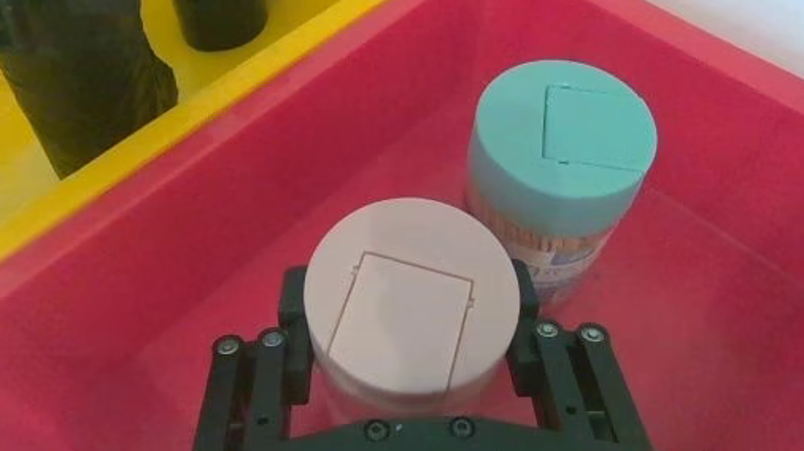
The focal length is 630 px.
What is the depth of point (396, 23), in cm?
22.0
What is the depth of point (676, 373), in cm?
20.9
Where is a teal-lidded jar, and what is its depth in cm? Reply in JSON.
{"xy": [560, 162], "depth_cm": 16.3}
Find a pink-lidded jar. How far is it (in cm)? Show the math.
Pixel: (412, 299)
Edge pixels: (305, 315), (519, 285)
Size in pixels = sqrt((519 - 305)^2 + (315 - 285)^2) = 216 px
True size ≈ 5.0 cm
Distance from the camera = focal length * true size / size in pixels = 630 * 5.0 / 216 = 14.6 cm
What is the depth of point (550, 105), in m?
0.173
